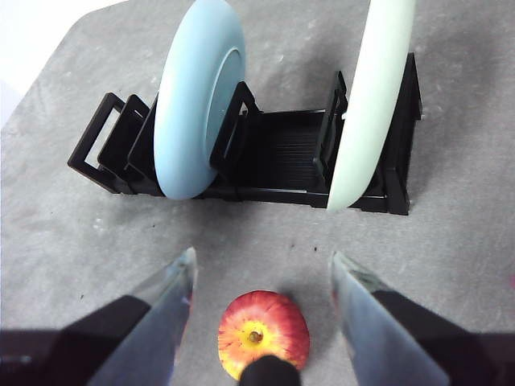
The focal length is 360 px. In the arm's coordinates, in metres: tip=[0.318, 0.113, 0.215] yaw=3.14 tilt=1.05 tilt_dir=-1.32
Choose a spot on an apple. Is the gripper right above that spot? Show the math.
Apple: at (265, 330)
Where the gripper would land: (362, 365)
Gap right in the image: about -0.059 m
Gap up in the image: about 0.018 m
Image right, in the arm's axes = (cos(yaw), sin(yaw)) = (cos(3.14), sin(3.14)) = (-1.000, 0.002)
Image up, in the arm's axes = (-sin(yaw), cos(yaw)) = (-0.002, -1.000)
Move = gap right * image right + gap up * image up = -0.059 * (-1.000, 0.002) + 0.018 * (-0.002, -1.000) = (0.059, -0.018) m
New position = tip + move = (0.318, 0.113) + (0.059, -0.018) = (0.377, 0.095) m
Length of the move = sqrt(0.059^2 + (-0.018)^2) = 0.062 m
Lined up (within 0.02 m)? 0.062 >= 0.02, so no
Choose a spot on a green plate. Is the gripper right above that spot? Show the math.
Green plate: at (370, 104)
Where the gripper would land: (362, 365)
Gap right in the image: about 0.050 m
Gap up in the image: about 0.103 m
Image right, in the arm's axes = (cos(yaw), sin(yaw)) = (cos(3.14), sin(3.14)) = (-1.000, 0.002)
Image up, in the arm's axes = (-sin(yaw), cos(yaw)) = (-0.002, -1.000)
Move = gap right * image right + gap up * image up = 0.050 * (-1.000, 0.002) + 0.103 * (-0.002, -1.000) = (-0.050, -0.103) m
New position = tip + move = (0.318, 0.113) + (-0.050, -0.103) = (0.268, 0.010) m
Length of the move = sqrt((-0.050)^2 + (-0.103)^2) = 0.114 m
Lined up (within 0.02 m)? 0.114 >= 0.02, so no
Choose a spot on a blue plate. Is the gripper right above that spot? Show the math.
Blue plate: at (198, 96)
Where the gripper would land: (362, 365)
Gap right in the image: about -0.074 m
Gap up in the image: about 0.172 m
Image right, in the arm's axes = (cos(yaw), sin(yaw)) = (cos(3.14), sin(3.14)) = (-1.000, 0.002)
Image up, in the arm's axes = (-sin(yaw), cos(yaw)) = (-0.002, -1.000)
Move = gap right * image right + gap up * image up = -0.074 * (-1.000, 0.002) + 0.172 * (-0.002, -1.000) = (0.074, -0.172) m
New position = tip + move = (0.318, 0.113) + (0.074, -0.172) = (0.392, -0.059) m
Length of the move = sqrt(0.074^2 + (-0.172)^2) = 0.187 m
Lined up (within 0.02 m)? 0.187 >= 0.02, so no
